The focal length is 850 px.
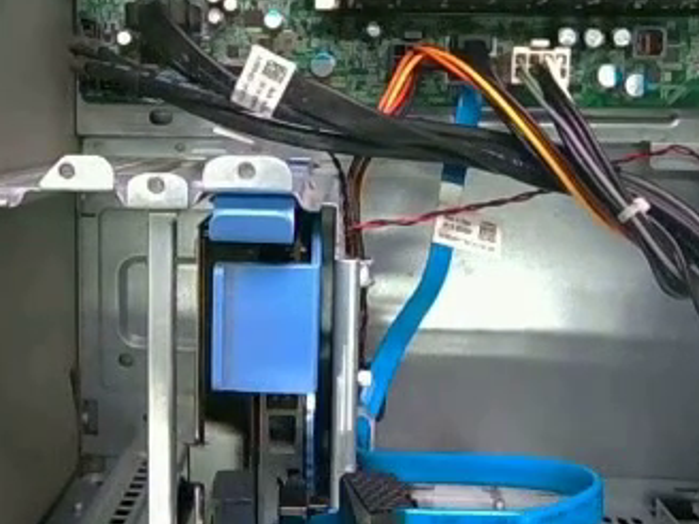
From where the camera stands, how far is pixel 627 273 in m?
0.337

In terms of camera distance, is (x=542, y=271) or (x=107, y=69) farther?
(x=542, y=271)

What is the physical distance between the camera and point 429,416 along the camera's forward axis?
0.347 metres

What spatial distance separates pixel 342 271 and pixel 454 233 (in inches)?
3.64

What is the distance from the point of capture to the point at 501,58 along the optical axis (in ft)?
0.953

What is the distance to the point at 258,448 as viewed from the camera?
18.2 cm

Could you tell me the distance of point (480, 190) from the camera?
0.277 meters

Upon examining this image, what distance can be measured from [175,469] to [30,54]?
5.75 inches

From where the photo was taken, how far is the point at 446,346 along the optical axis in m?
0.341

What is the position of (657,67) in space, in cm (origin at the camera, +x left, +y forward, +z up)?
(-10.7, 30.4, 6.9)

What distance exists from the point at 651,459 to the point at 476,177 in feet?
0.484

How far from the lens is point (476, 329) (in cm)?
34.0

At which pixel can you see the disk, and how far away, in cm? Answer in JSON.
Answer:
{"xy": [263, 326], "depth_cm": 17.2}

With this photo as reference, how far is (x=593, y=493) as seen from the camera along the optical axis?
0.187m

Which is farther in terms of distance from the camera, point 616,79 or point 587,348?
point 587,348

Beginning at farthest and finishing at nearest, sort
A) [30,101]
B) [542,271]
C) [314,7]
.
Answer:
[542,271], [314,7], [30,101]

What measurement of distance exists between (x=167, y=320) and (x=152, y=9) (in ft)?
0.393

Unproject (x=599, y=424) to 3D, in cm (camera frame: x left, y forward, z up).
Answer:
(-9.6, 34.8, -6.2)
